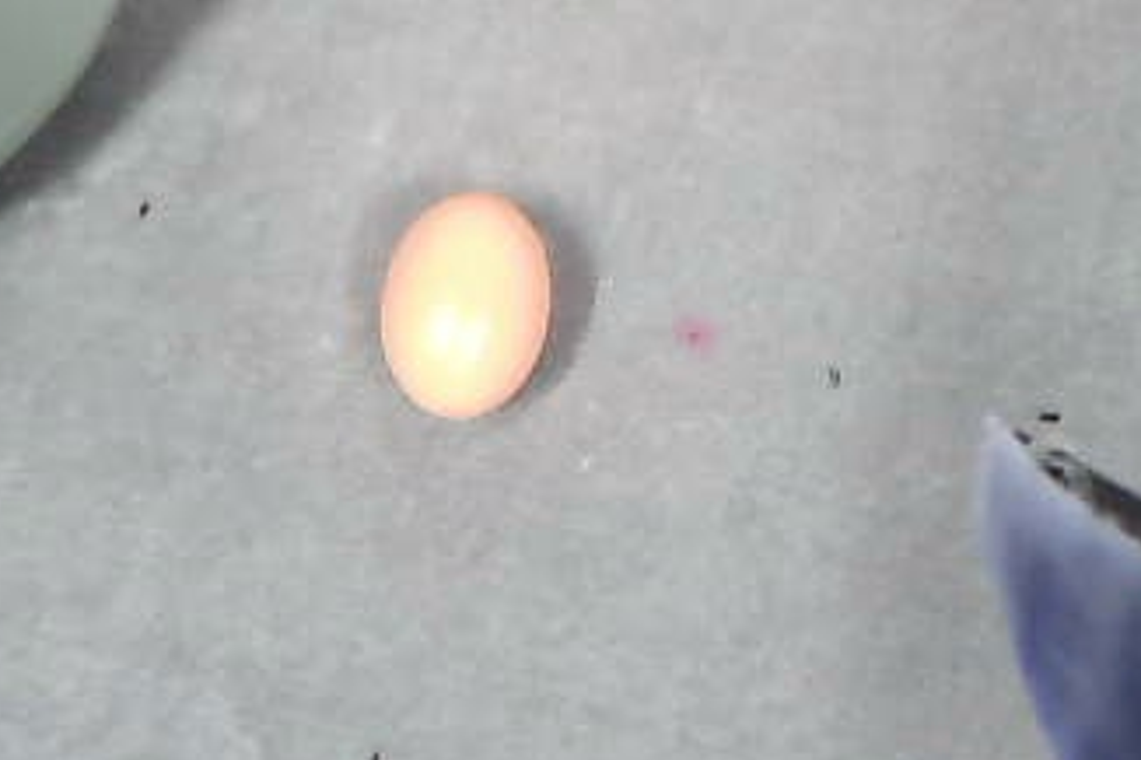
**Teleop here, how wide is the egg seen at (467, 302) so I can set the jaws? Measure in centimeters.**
Approx. 4.4 cm

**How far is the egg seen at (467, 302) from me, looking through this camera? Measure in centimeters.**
Approx. 38.5 cm

